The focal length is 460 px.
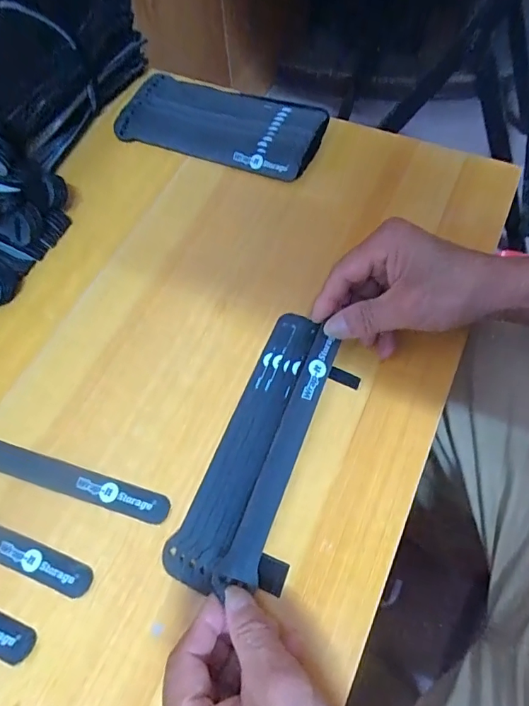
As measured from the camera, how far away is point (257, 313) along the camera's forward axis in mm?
374

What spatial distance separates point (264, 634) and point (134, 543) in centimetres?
10.9

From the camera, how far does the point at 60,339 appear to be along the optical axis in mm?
366

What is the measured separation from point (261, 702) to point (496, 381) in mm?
300

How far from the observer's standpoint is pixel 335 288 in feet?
1.043

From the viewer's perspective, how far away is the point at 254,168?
433mm

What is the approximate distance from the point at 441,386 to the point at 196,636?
22.4 cm

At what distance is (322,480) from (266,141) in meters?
0.311

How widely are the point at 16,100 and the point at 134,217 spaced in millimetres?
140

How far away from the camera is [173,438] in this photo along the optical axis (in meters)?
0.324

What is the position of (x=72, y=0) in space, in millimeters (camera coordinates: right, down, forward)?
(-188, -346, 448)

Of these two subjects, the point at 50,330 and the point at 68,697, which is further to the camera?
the point at 50,330

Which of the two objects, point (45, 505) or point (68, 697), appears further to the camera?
point (45, 505)

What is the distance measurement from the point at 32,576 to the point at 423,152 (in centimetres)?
48.7

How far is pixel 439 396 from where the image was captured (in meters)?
0.327

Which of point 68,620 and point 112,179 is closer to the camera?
point 68,620

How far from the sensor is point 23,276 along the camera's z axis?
1.277ft

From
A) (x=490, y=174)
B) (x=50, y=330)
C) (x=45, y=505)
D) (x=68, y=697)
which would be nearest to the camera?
(x=68, y=697)

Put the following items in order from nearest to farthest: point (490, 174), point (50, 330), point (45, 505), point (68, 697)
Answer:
point (68, 697)
point (45, 505)
point (50, 330)
point (490, 174)

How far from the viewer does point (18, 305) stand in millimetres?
379

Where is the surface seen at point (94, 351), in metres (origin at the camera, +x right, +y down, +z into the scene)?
(-0.133, -0.001, 0.358)

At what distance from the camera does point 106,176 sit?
450mm

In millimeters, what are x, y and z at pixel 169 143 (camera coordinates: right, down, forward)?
(-95, -209, 455)
